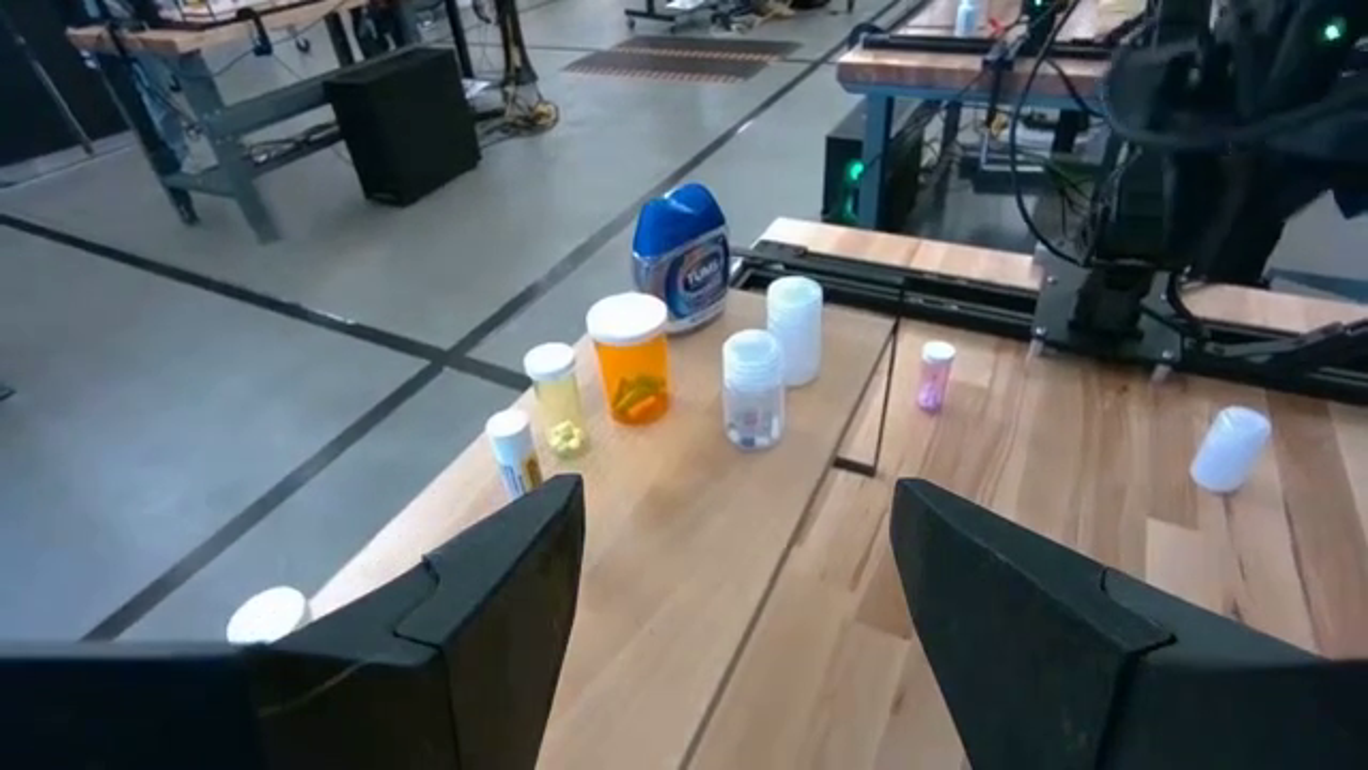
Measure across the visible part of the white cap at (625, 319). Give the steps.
True size ≈ 4.4 cm
Endpoints: (586, 319), (665, 319)
Apparent size = 665 - 586 = 79 px
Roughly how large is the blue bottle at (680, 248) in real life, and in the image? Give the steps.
True size ≈ 9.4 cm
Endpoints: (680, 187), (680, 330)
Apparent size = 330 - 187 = 143 px
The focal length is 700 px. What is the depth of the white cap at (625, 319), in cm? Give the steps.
Depth = focal length * true size / apparent size = 700 * 4.4 / 79 = 39.0 cm
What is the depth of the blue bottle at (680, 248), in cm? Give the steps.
Depth = focal length * true size / apparent size = 700 * 9.4 / 143 = 46.0 cm
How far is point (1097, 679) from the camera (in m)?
0.06
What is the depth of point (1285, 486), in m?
0.53
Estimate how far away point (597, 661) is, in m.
0.30
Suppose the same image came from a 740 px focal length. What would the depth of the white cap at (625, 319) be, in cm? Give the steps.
Depth = focal length * true size / apparent size = 740 * 4.4 / 79 = 41.2 cm
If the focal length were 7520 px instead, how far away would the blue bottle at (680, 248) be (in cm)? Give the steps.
Depth = focal length * true size / apparent size = 7520 * 9.4 / 143 = 494.3 cm
